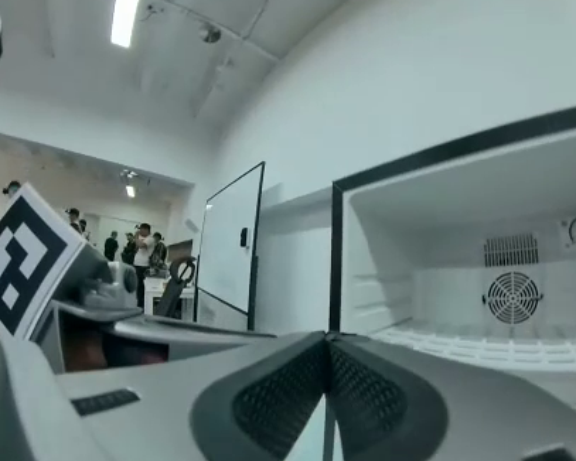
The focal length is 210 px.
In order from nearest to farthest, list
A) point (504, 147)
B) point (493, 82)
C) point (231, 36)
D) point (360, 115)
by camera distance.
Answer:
point (504, 147) → point (493, 82) → point (360, 115) → point (231, 36)

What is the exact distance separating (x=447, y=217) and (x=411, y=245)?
9.1cm

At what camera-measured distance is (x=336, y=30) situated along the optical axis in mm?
1191

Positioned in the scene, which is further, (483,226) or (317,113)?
(317,113)

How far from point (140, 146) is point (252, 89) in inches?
65.27

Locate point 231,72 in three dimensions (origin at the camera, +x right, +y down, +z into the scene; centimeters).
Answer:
(-69.7, -176.9, 209.7)

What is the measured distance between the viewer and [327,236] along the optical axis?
1.11 metres

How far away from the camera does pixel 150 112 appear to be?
99.59 inches

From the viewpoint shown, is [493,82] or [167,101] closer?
[493,82]

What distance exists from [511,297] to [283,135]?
149.2cm

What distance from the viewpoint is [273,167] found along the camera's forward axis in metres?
1.45

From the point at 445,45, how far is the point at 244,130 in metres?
1.92

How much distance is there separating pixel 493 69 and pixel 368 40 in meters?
0.79

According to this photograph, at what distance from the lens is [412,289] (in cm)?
33.5

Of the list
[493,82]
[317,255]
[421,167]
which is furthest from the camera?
[317,255]

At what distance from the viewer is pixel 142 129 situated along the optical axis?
2515 millimetres

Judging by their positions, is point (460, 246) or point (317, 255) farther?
point (317, 255)

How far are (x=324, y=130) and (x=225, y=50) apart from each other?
1750mm

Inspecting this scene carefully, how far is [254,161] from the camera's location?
173.0cm

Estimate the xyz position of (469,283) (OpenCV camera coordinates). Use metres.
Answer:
(0.299, 0.093, 0.275)

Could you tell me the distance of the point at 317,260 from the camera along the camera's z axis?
114.6cm

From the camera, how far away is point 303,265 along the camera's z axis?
1229 mm

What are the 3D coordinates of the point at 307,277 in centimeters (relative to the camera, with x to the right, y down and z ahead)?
(10.8, 26.9, 118.9)
